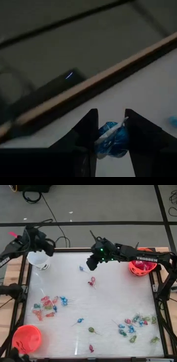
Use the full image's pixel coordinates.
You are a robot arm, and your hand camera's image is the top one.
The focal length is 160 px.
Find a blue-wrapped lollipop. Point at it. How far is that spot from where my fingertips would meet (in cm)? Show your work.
Where the fingertips would meet: pixel (114, 118), depth ≈ 11.0 cm
Blue-wrapped lollipop: pixel (112, 140), depth ≈ 8.4 cm
Ahead = object depth − fingertip depth = 8.4 − 11.0 = -2.6 cm
Right of the fingertips ≈ -0.3 cm
Down from the fingertips ≈ 0.7 cm
Distance = √(ahead² + right² + down²) = √((-2.6)² + (-0.3)² + 0.7²) = 2.7 cm
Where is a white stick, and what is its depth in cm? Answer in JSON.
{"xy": [110, 130], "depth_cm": 8.8}
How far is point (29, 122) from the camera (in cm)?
27.9
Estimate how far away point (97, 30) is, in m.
1.579
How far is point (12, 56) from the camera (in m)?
1.313
